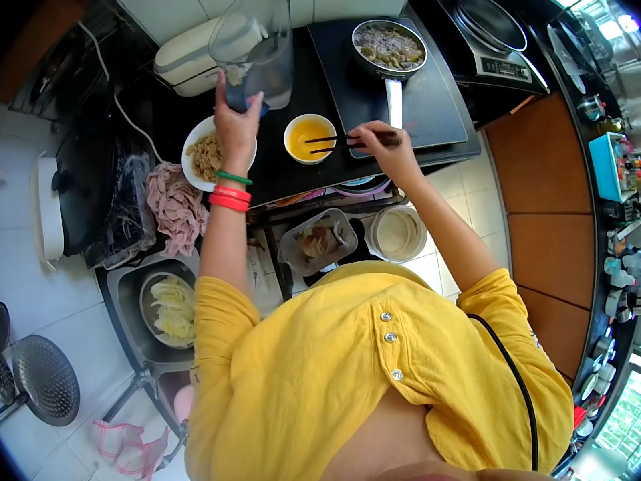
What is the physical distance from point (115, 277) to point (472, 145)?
1050 mm

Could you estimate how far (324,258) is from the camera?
1.171 metres

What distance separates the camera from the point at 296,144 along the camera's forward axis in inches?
18.87

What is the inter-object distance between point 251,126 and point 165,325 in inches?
23.78

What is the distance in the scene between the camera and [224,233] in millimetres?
332

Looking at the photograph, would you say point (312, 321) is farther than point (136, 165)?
No

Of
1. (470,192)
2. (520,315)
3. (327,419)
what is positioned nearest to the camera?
(327,419)

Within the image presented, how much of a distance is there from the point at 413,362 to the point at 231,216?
0.289 metres

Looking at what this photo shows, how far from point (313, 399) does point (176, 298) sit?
615 mm

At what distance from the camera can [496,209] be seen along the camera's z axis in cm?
135.6

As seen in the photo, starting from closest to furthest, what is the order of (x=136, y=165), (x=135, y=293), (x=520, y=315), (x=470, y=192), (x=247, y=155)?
(x=520, y=315) < (x=247, y=155) < (x=136, y=165) < (x=135, y=293) < (x=470, y=192)

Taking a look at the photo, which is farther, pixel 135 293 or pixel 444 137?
pixel 135 293

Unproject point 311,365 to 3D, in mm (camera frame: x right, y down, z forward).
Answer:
(-8, 112, 202)

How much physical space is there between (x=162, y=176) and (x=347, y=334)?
0.518 meters

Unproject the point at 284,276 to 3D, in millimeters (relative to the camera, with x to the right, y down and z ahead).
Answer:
(-195, 193, 1300)

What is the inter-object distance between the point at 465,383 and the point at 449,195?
4.840 feet

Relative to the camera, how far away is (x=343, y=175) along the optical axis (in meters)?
0.539

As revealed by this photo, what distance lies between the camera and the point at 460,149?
525mm

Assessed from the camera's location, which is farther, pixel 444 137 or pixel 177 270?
pixel 177 270

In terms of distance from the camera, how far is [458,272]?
349mm

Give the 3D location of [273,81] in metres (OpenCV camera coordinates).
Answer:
(-0.090, -0.299, 0.386)

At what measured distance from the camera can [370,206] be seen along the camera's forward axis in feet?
4.293

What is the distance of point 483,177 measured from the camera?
1.344m
